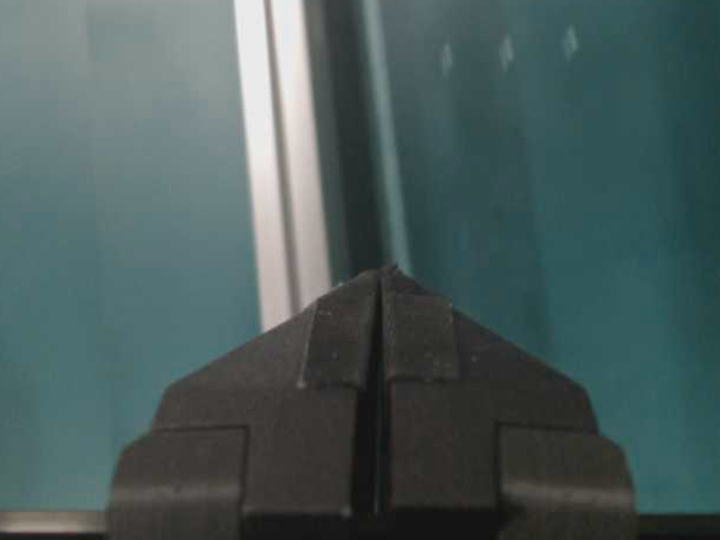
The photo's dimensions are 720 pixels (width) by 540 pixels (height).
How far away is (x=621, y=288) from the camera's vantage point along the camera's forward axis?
338 mm

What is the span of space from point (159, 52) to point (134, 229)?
0.090 metres

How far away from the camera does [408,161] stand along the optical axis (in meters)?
0.358

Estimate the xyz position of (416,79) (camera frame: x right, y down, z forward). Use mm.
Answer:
(27, -91, 363)

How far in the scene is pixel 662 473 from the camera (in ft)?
1.067

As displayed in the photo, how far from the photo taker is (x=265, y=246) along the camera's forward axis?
34.5cm

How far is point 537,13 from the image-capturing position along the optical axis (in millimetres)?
358

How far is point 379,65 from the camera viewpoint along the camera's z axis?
36.6 cm

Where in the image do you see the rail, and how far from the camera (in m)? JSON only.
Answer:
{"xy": [283, 151], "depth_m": 0.353}

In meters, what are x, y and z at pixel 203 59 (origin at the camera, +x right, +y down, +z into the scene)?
(-0.078, -0.104, 0.377)

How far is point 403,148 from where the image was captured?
0.359m

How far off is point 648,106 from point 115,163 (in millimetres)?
254

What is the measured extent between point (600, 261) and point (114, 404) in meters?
0.235

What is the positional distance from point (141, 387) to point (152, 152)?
0.376ft

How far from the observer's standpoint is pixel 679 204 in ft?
1.107
